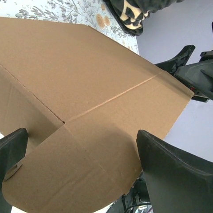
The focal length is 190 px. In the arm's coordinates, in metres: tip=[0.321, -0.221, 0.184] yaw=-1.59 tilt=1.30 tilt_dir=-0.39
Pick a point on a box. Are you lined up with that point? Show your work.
Box: pixel (66, 75)
Spot straight below the gripper: (82, 132)
Gap right in the image ≈ 0.004 m
Gap up in the image ≈ 0.056 m
Image right, in the arm's axes = (cos(yaw), sin(yaw)) = (cos(-1.59), sin(-1.59)) = (-0.019, -1.000)
Image up, in the arm's axes = (-sin(yaw), cos(yaw)) = (1.000, -0.019)
Move = gap right × image right + gap up × image up = 0.004 × (-0.019, -1.000) + 0.056 × (1.000, -0.019) = (0.056, -0.005) m
Goal = tip + move = (0.321, -0.221) + (0.056, -0.005) = (0.377, -0.226) m
Distance to move = √(0.056² + (-0.005)²) = 0.056 m
Lined up (within 0.02 m)? 0.056 ≥ 0.02, so no
